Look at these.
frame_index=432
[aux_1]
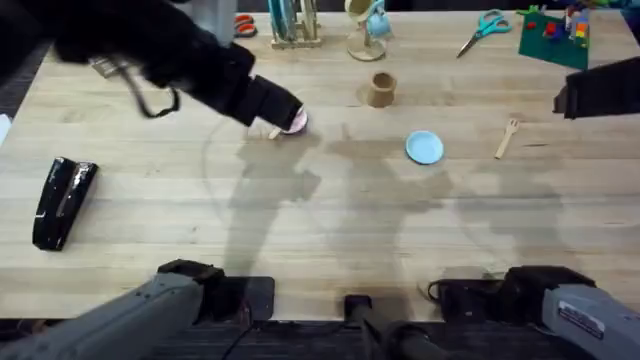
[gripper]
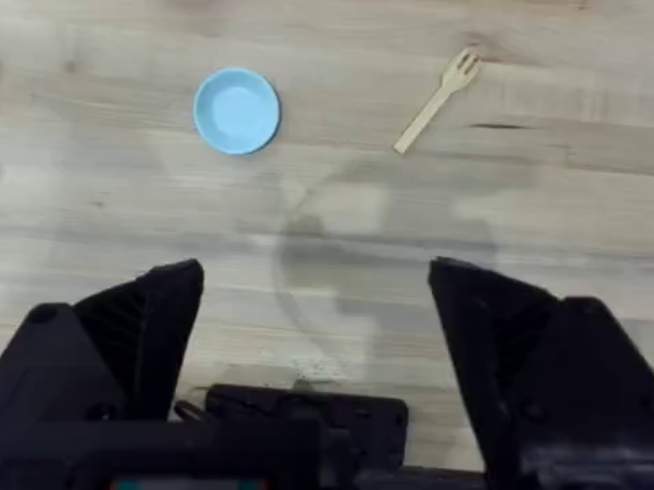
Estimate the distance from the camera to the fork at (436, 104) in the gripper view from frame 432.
46.8 cm
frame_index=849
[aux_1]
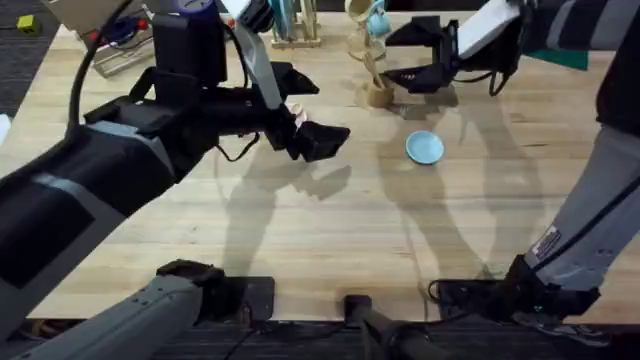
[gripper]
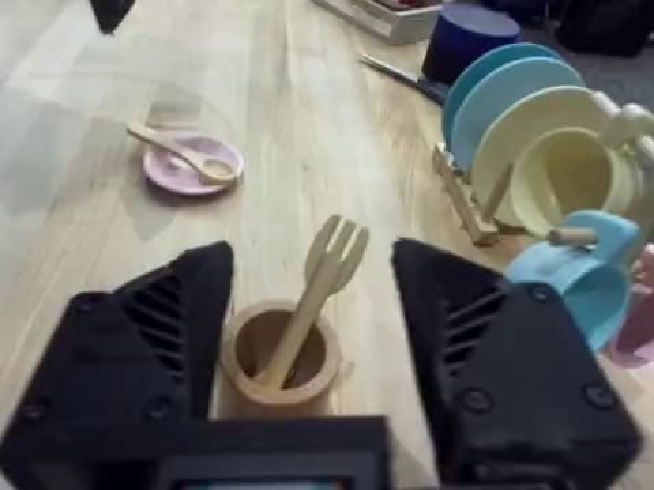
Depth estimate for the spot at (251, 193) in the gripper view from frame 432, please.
47.6 cm
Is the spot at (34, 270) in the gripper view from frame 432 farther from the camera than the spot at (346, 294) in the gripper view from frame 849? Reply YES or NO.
YES
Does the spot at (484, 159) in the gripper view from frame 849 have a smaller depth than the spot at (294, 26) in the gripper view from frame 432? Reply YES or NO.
YES
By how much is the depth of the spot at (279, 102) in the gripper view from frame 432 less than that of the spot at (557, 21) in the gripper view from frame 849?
276.6 cm
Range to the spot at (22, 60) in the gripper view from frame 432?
45.5 cm
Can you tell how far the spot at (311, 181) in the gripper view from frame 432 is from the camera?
47.6 cm
